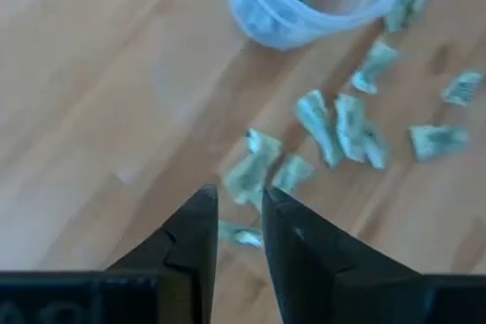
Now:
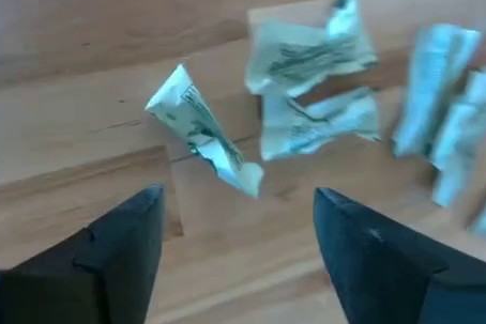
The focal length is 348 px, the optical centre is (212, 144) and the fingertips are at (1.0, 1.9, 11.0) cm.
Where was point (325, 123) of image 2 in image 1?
[283, 186]
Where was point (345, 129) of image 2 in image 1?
[294, 181]
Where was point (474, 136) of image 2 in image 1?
[360, 129]
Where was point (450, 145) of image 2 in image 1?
[348, 145]
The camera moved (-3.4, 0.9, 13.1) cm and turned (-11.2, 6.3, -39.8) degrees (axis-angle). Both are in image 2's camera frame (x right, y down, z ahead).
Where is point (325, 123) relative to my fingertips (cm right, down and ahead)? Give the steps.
Match in image 1: (283, 186)
Lens distortion: small
With the camera's turn undone = (283, 186) rotated by (11.2, -6.3, 39.8) degrees = (226, 145)
Parallax in x = 226 − 325 = -99 px
Pixels from centre = 226 − 212 = 14 px
Depth = (focal length × move right − pixels from centre × move ahead) ÷ parallax = (348 × (-3.4) − 14 × 13.1) ÷ (-99) = (-1183.2 − 183.4) ÷ (-99) = -1366.6 ÷ (-99) = 13.8 cm
Right of the camera = (x − centre x) × depth ÷ focal length = (325 − 212) × 13.8 ÷ 348 = 4.5 cm
Down from the camera = (y − centre y) × depth ÷ focal length = (123 − 144) × 13.8 ÷ 348 = -0.8 cm
From the fingertips = (right, down, depth) − fingertips = (4.5, -0.8, 13.8) − (1.0, 1.9, 11.0) = (3.5, -2.7, 2.8) cm
Is that point where the fingertips would close? no
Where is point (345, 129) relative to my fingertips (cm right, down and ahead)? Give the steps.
Match in image 1: (294, 181)
Lens distortion: small
With the camera's turn undone = (294, 181) rotated by (11.2, -6.3, 39.8) degrees = (238, 148)
Parallax in x = 238 − 345 = -107 px
Pixels from centre = 238 − 212 = 26 px
Depth = (focal length × move right − pixels from centre × move ahead) ÷ parallax = (348 × (-3.4) − 26 × 13.1) ÷ (-107) = (-1183.2 − 340.6) ÷ (-107) = -1523.8 ÷ (-107) = 14.2 cm
Right of the camera = (x − centre x) × depth ÷ focal length = (345 − 212) × 14.2 ÷ 348 = 5.4 cm
Down from the camera = (y − centre y) × depth ÷ focal length = (129 − 144) × 14.2 ÷ 348 = -0.6 cm
From the fingertips = (right, down, depth) − fingertips = (5.4, -0.6, 14.2) − (1.0, 1.9, 11.0) = (4.4, -2.5, 3.2) cm
Is that point where the fingertips would close? no
